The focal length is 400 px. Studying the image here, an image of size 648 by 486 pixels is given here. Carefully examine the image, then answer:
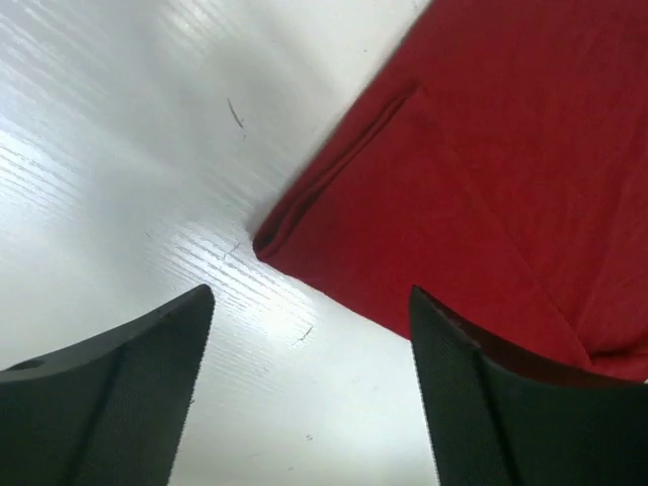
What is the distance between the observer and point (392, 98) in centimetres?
19.5

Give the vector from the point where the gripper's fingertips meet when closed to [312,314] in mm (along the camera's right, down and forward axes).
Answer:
(-1, 26, 103)

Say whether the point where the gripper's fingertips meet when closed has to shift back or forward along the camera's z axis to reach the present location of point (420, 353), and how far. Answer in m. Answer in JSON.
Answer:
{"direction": "back", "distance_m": 0.027}

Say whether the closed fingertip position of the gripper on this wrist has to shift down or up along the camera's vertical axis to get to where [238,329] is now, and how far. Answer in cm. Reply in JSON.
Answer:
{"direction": "down", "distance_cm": 3.2}

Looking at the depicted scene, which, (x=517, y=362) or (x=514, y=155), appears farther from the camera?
(x=514, y=155)

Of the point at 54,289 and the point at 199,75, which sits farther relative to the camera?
the point at 54,289

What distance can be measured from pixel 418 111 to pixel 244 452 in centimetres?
26.8

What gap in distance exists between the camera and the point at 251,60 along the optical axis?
0.535ft

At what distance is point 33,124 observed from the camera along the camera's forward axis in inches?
5.74

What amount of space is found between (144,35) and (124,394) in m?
0.128

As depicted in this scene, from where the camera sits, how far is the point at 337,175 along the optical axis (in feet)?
0.669

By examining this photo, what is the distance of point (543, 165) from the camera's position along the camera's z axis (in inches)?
10.22

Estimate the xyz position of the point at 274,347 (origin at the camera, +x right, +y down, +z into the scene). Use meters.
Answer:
(-0.031, 0.065, 0.255)

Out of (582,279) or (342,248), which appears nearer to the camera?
(342,248)

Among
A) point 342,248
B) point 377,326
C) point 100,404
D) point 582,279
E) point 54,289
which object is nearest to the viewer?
point 100,404

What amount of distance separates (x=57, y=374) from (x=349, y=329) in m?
0.219

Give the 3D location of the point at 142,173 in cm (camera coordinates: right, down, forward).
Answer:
(-7.8, -3.1, 16.9)

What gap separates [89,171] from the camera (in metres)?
0.161

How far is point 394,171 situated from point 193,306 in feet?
0.441

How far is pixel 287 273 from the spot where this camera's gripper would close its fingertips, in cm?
7.7

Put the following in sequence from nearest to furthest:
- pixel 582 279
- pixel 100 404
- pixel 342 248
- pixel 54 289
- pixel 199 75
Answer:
pixel 100 404
pixel 199 75
pixel 54 289
pixel 342 248
pixel 582 279

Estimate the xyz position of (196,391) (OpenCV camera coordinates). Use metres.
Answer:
(-0.080, 0.091, 0.248)

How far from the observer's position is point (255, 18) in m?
0.156

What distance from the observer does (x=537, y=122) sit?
23.8 centimetres

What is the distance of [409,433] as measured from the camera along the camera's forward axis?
15.32 inches

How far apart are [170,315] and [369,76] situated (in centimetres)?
14.0

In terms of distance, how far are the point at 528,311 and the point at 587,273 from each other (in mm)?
67
